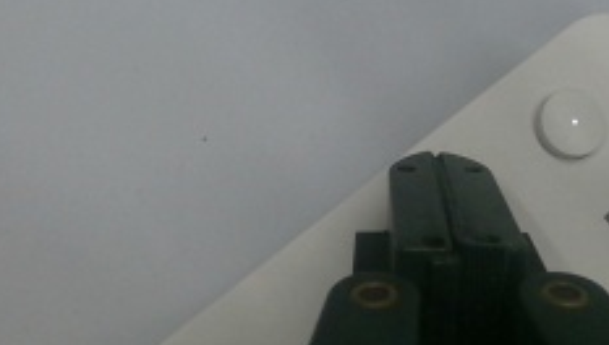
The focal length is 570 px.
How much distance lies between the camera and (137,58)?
151 mm

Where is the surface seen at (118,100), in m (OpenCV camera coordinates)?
(-0.046, -0.018, 0.148)

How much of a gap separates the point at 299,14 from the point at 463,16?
0.05 m

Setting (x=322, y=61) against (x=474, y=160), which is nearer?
(x=474, y=160)

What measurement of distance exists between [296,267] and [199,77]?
6.3 cm

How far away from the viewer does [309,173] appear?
146 millimetres

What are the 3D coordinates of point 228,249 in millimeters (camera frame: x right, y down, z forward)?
(-18, 19, 141)

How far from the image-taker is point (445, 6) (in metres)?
0.15

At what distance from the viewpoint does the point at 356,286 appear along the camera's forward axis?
0.238 ft

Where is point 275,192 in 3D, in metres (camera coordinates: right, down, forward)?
(-0.007, 0.005, 0.144)

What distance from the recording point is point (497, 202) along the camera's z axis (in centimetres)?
8.2

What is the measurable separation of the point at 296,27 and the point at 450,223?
90 mm

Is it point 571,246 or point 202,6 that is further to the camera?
point 202,6

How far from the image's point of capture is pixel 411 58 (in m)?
0.15

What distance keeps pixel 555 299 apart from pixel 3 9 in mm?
148

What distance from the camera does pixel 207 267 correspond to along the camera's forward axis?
0.461ft

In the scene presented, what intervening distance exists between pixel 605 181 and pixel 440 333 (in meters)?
0.07

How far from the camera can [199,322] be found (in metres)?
0.11

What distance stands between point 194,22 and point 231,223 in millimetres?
54

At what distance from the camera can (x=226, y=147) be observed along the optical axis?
14.6cm

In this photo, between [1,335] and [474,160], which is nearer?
[474,160]
